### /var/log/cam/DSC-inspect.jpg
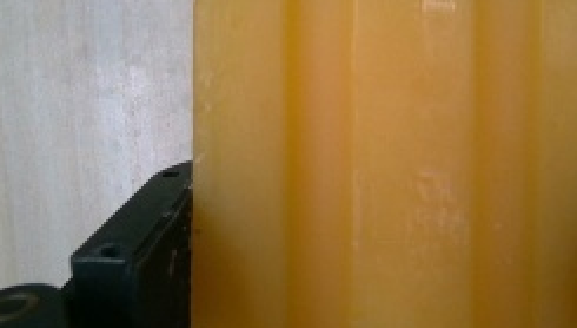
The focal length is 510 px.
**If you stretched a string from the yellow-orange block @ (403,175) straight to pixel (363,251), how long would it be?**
About 1.3 cm, straight-line.

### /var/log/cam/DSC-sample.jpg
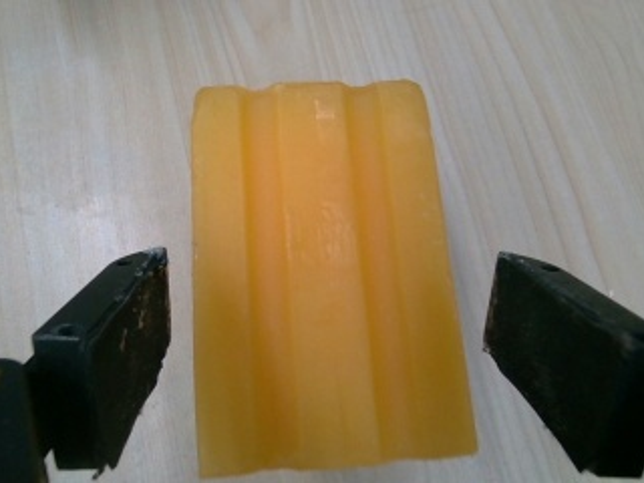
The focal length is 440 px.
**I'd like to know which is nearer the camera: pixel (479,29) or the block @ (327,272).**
Closer: the block @ (327,272)

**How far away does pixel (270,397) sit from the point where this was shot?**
Approximately 11.0 cm.

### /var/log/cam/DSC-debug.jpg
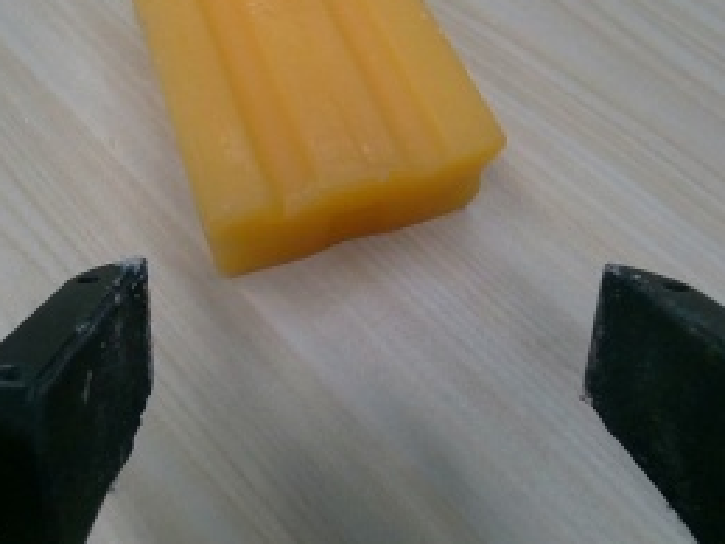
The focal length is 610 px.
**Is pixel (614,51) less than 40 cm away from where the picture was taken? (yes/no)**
Yes.

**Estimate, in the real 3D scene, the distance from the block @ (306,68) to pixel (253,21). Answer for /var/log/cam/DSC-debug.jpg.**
I get 2.0 cm.

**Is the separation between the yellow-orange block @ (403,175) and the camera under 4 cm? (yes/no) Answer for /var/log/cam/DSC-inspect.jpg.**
No.

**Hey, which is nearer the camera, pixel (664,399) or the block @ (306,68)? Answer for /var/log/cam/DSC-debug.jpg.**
Going with pixel (664,399).

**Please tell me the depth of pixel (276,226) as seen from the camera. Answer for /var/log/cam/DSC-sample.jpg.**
Estimated at 12.0 cm.

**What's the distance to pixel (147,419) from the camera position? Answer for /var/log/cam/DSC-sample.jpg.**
Depth: 18.5 cm.

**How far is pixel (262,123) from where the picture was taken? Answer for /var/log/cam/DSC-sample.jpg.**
Its depth is about 12.7 cm.

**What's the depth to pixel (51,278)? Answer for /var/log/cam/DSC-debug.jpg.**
About 14.4 cm.

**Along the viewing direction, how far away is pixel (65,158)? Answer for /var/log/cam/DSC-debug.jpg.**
Depth: 15.8 cm.

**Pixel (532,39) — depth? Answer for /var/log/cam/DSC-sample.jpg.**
24.4 cm or so.

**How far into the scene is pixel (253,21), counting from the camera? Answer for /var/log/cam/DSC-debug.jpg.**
Roughly 14.7 cm from the viewpoint.

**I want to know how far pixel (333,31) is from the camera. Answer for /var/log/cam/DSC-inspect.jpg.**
7.7 cm, roughly.

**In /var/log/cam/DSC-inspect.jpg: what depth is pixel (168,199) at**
Approximately 8.4 cm.

